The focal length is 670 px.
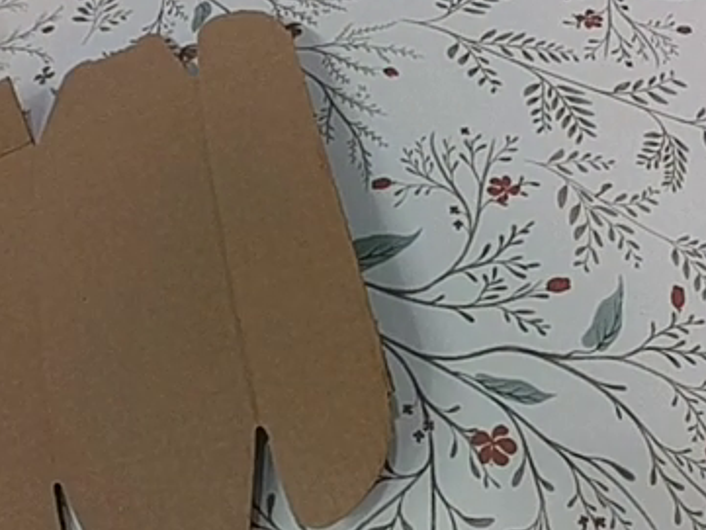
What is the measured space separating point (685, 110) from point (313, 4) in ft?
0.63

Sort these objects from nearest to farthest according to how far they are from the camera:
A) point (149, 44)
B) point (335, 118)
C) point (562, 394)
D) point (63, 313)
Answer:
point (562, 394) < point (63, 313) < point (335, 118) < point (149, 44)

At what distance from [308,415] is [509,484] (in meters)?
0.08

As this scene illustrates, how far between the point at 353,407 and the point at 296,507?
0.04m

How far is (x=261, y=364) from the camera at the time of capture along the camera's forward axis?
9.62 inches

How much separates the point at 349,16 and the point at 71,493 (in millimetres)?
257

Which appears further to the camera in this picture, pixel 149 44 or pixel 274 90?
pixel 149 44

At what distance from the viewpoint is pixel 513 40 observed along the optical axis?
1.007ft

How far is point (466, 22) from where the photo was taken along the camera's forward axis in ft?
1.03

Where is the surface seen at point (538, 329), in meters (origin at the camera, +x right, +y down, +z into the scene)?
(0.071, 0.024, 0.248)

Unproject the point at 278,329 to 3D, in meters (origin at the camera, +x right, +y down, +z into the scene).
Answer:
(-0.028, 0.024, 0.247)

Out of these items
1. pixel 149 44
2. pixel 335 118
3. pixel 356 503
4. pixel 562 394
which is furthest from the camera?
pixel 149 44

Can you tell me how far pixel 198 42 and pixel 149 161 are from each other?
0.07 meters

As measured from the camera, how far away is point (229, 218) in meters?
0.27

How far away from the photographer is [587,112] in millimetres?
286

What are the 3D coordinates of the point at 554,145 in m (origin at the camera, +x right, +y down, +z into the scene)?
(0.088, -0.053, 0.280)

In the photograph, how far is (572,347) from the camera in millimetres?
244

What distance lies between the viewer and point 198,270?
0.887 feet

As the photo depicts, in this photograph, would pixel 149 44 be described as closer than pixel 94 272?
No

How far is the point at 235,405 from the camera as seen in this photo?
0.24 m

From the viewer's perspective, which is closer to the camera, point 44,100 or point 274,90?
point 274,90

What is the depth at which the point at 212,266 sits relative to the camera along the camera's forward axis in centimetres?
26.9

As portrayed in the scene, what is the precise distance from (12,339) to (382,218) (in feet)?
0.57
